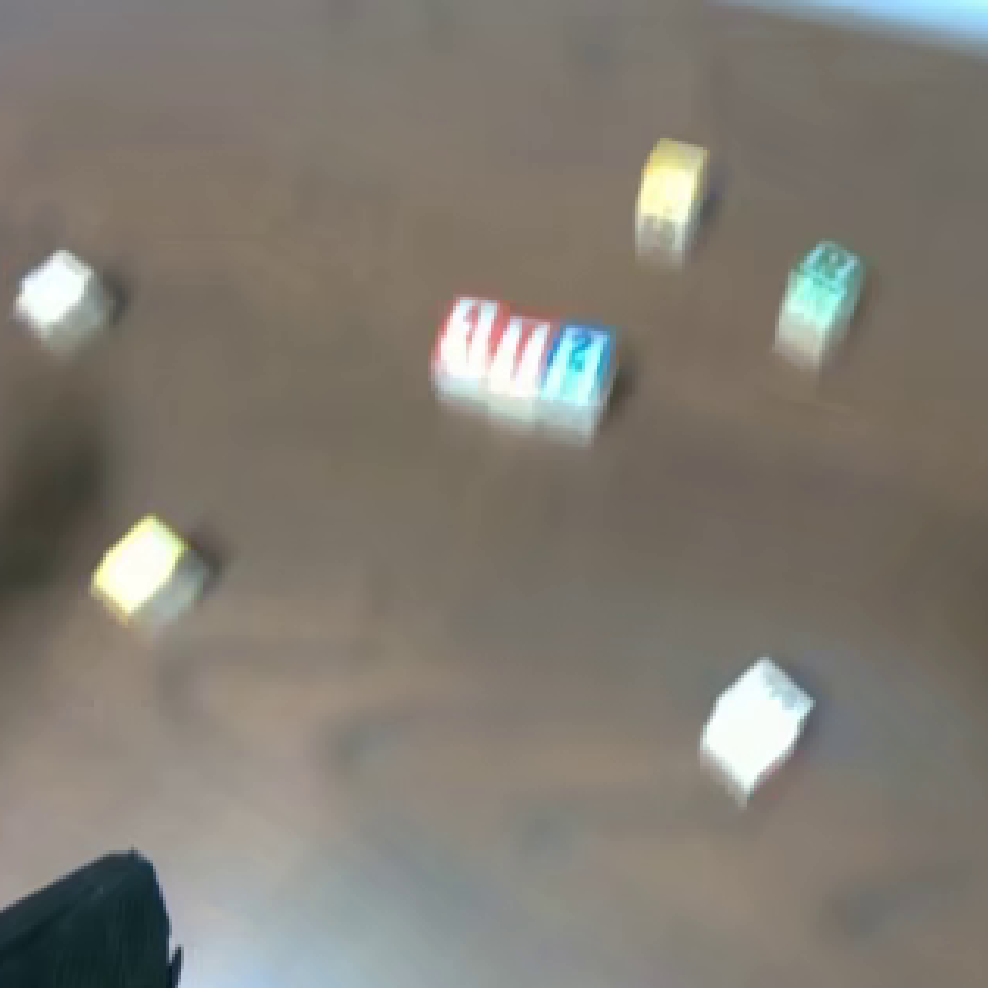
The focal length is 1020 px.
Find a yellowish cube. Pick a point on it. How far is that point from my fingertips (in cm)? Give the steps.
Where the fingertips would meet: at (641, 930), depth ≈ 9.5 cm
Yellowish cube: at (676, 167), depth ≈ 56.0 cm
Forward = object depth − fingertip depth = 56.0 − 9.5 = 46.5 cm
Right of the fingertips ≈ 1.8 cm
Down from the fingertips ≈ -25.1 cm
Straight-line distance = √(forward² + right² + down²) = √(46.5² + 1.8² + (-25.1)²) = 52.9 cm
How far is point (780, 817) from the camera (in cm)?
43.7
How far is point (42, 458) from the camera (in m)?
0.543
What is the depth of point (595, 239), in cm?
58.2
